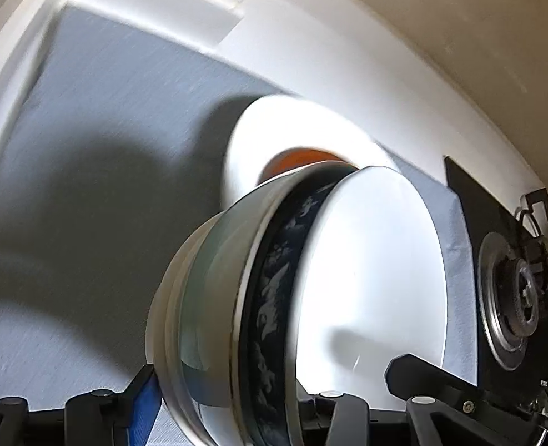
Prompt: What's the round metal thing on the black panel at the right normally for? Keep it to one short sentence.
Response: It's a gas burner, used for heating pots and pans.

Prompt: What's the depth of the black gas burner at (x=511, y=300) in this frame?
Response: about 51 cm

Prompt: How long would a straight line from the surface at (x=127, y=44) to the grey textured mat at (x=90, y=195) be?
Response: about 12 cm

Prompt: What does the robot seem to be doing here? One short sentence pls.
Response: It seems to be handling a stack of dishes over a grey surface.

Prompt: How far is the surface at (x=420, y=377) from me, looking through this camera?
Response: about 16 cm

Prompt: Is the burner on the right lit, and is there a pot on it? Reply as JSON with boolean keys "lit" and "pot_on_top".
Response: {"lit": false, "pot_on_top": false}

